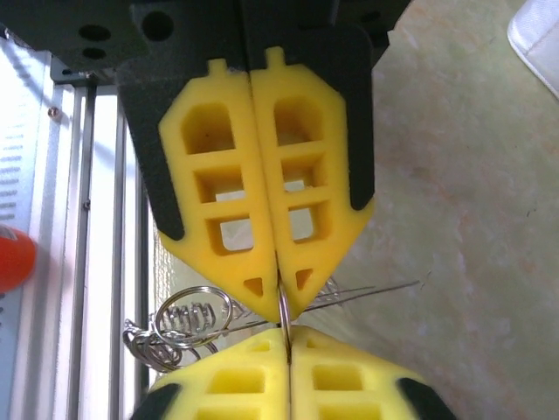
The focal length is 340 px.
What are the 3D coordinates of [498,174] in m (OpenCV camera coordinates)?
(0.201, -0.033, 0.313)

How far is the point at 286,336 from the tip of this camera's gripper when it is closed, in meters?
0.012

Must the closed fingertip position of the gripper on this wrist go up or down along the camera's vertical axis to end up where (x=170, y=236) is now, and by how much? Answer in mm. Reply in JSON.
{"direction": "up", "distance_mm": 31}

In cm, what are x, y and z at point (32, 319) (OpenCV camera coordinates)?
(-19.4, 8.5, 26.2)

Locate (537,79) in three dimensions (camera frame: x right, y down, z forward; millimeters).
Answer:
(263, -135, 346)

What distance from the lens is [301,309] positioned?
87 millimetres

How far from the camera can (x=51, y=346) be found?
0.845 ft

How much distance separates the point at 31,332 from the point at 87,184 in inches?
4.95

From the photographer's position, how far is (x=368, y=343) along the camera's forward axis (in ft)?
0.873

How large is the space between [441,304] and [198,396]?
0.264m

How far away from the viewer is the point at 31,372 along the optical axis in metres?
0.252

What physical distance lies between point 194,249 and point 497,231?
30.3cm

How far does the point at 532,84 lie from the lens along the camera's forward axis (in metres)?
0.344

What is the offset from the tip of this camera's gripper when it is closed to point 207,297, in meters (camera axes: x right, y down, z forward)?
(-0.061, 0.032, 0.177)

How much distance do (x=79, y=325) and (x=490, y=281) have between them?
33.5 cm

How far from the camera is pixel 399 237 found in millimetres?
292

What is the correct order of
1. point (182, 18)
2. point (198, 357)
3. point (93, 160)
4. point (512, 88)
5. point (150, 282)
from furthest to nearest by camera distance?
1. point (512, 88)
2. point (93, 160)
3. point (150, 282)
4. point (198, 357)
5. point (182, 18)

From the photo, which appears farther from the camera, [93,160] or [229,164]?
[93,160]

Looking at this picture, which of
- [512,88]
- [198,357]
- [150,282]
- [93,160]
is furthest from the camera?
[512,88]

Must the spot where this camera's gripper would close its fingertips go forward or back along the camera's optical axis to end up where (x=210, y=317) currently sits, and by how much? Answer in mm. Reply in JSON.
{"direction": "forward", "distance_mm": 169}

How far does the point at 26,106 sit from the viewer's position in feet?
1.040

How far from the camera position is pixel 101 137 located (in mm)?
311

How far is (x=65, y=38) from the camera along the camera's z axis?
3.01 inches

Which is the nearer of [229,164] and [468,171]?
[229,164]

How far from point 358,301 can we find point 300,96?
233 mm

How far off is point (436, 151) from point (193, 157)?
0.298 m
